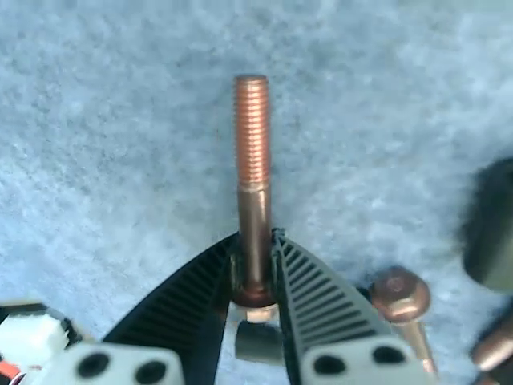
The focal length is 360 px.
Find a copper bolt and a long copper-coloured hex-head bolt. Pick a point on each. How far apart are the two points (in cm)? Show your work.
Copper bolt: pixel (252, 88), depth ≈ 9.5 cm
Long copper-coloured hex-head bolt: pixel (399, 293), depth ≈ 12.1 cm
Gap across the image ≈ 7.8 cm
Depth gap = 12.1 - 9.5 = 2.6 cm
Total distance = √(gap across the image² + depth gap²) = √(7.8² + 2.6²) = 8.2 cm
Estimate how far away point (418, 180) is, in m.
0.11
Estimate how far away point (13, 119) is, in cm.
13.5
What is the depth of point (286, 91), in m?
0.10
